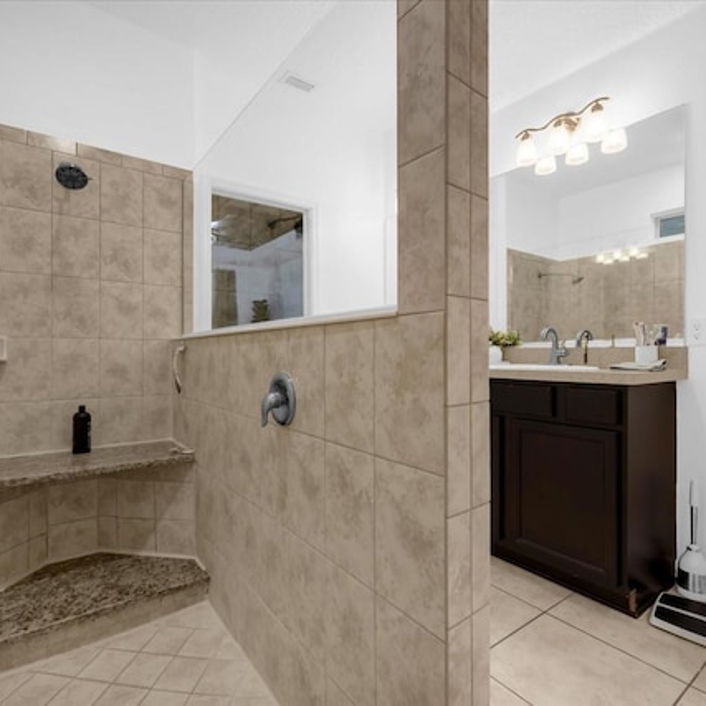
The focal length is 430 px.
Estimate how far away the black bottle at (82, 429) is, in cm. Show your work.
Endpoints: (81, 404), (80, 454)
True span ~ 23.6 cm
Apparent span = sqrt((81 - 80)**2 + (454 - 404)**2) = 50 px
Depth = focal length * true span / apparent span = 430 * 23.6 / 50 = 203.0 cm
